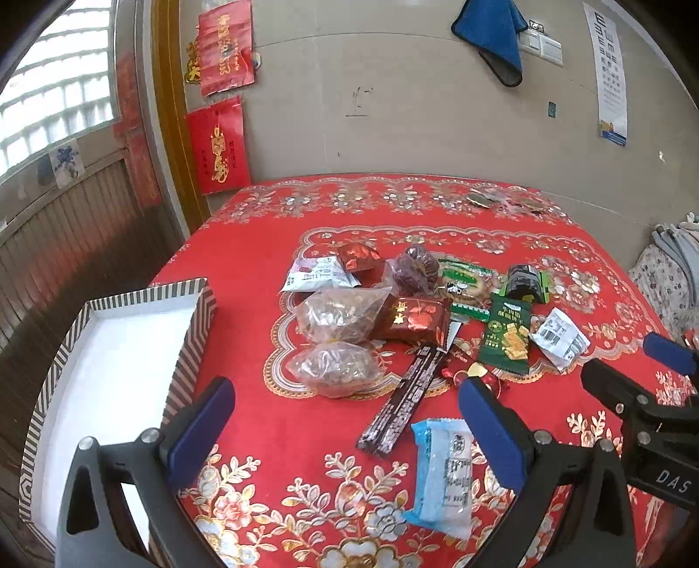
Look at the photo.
Looking at this photo, what's the depth of the empty box seen at column 118, row 350? Round it. Reply in plain English.
Approximately 9 in.

what is distance of pixel column 298, row 486 to the camera
Round it. Reply in plain English.
That's 6 in.

At what distance from the camera does the worktop seen at column 306, row 437 appear? Round it. Reply in plain English.
Roughly 7 in.

At what distance from the camera does pixel column 511, row 292 appear? Round it. Reply in plain English.
Pixel column 511, row 292 sits about 10 in away.

Check if pixel column 443, row 417 is closer to camera than pixel column 400, row 241.
Yes.

